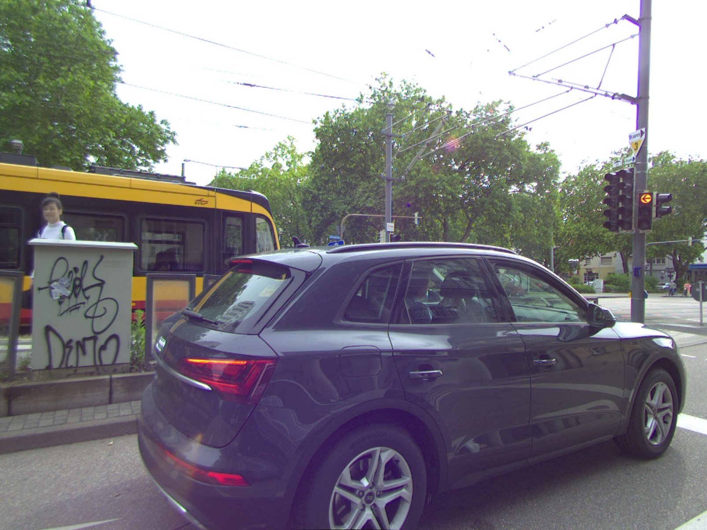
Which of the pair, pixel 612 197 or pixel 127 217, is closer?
pixel 127 217

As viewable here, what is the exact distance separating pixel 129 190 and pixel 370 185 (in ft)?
119

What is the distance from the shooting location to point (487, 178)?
37115mm

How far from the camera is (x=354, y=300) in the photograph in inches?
99.0

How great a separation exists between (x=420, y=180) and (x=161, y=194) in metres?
28.7

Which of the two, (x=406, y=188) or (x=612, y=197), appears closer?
(x=612, y=197)

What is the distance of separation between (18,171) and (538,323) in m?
9.81

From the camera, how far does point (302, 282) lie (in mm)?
2226

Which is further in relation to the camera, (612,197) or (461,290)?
(612,197)

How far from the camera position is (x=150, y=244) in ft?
31.9

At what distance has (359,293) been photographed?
2.42 meters

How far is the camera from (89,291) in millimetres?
4104

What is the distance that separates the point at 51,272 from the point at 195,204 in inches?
260

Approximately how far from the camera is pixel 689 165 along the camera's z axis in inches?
2360

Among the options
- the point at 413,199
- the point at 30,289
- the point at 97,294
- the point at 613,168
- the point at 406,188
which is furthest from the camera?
the point at 413,199

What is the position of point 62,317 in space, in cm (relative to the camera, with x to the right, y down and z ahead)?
(-269, 47, 399)

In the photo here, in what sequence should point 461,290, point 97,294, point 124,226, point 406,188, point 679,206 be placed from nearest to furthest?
point 461,290
point 97,294
point 124,226
point 406,188
point 679,206

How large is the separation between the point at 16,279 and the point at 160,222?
8.59 m

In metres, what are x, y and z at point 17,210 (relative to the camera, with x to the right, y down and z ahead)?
(-6.56, -1.03, 8.43)

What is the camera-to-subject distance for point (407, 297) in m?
3.76

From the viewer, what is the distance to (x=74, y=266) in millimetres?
4069

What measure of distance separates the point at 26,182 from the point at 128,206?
6.00ft

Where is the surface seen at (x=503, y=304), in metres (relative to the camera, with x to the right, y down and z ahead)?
(1.01, 0.25, 2.92)
